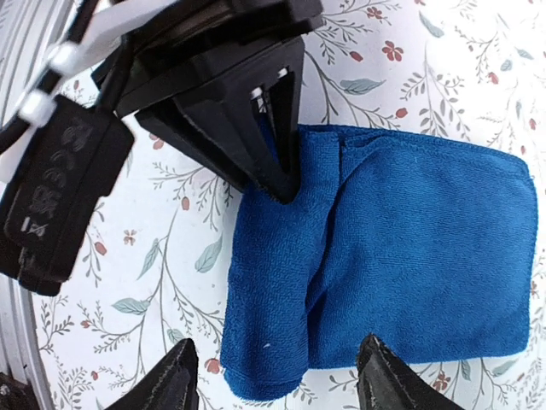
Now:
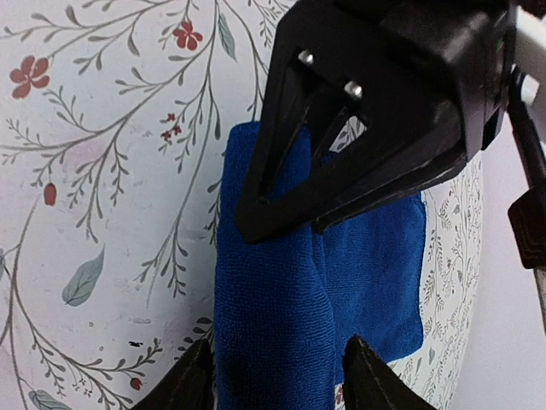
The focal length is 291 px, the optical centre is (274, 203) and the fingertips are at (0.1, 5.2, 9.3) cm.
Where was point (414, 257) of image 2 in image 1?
[521, 241]
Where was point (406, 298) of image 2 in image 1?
[511, 288]
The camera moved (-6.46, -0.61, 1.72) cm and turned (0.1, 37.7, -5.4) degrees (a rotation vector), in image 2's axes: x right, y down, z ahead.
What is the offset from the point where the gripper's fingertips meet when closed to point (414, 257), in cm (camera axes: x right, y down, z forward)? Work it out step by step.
Same point in image 1: (521, 241)
Lens distortion: too large to triangulate
Depth: about 21.9 cm
Right of the camera: about 11.6 cm
Down from the camera: about 4.5 cm
Offset = (right, down, depth) - fingertips = (11.6, 4.5, 21.9) - (0.1, 5.2, 9.3) = (11.5, -0.7, 12.6) cm
If I closed now, would that point be between the fingertips? no
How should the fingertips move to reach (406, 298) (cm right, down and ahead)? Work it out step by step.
Same point in image 1: (511, 288)
Lens distortion: too large to triangulate
Depth: about 21.4 cm
Right of the camera: about 10.9 cm
Down from the camera: about 7.8 cm
Offset = (right, down, depth) - fingertips = (10.9, 7.8, 21.4) - (0.1, 5.2, 9.3) = (10.8, 2.6, 12.1) cm
If I closed now, would that point be between the fingertips? no
